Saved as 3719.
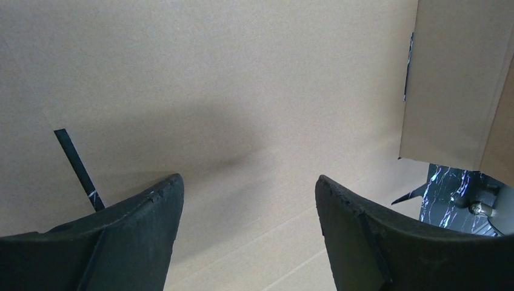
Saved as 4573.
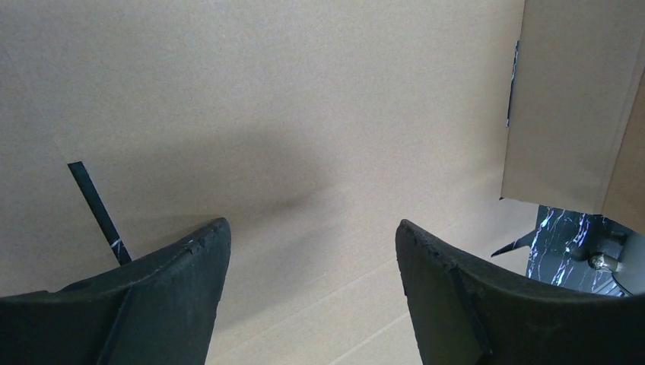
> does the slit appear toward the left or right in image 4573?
left
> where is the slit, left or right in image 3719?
left
